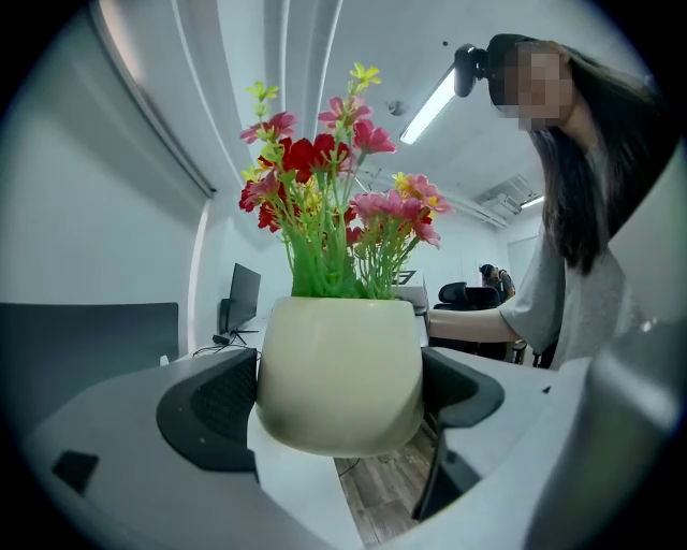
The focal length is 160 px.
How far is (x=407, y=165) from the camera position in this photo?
219.5 cm

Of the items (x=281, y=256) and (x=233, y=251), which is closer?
(x=233, y=251)

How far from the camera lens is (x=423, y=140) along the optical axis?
1722mm

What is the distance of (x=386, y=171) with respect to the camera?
85.19 inches

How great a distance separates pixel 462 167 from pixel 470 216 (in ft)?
4.02

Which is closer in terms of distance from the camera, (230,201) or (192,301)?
(192,301)

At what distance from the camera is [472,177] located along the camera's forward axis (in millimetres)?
2224

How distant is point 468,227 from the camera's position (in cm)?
277.9

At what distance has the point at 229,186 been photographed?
0.98 meters

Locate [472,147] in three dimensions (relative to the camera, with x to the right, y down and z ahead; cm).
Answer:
(192.8, -186.4, 165.4)

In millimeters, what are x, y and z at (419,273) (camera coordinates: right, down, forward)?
(111, 1, 224)

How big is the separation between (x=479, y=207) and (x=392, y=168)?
2.01 m

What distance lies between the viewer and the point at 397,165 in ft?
7.25

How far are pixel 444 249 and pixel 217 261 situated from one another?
3.05m

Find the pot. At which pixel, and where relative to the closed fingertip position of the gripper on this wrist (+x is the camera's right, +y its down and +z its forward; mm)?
(338, 371), offset (-10, -18, -56)

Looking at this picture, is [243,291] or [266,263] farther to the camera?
[266,263]

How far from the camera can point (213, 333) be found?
33.38 inches

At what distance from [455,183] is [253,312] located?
365.9cm
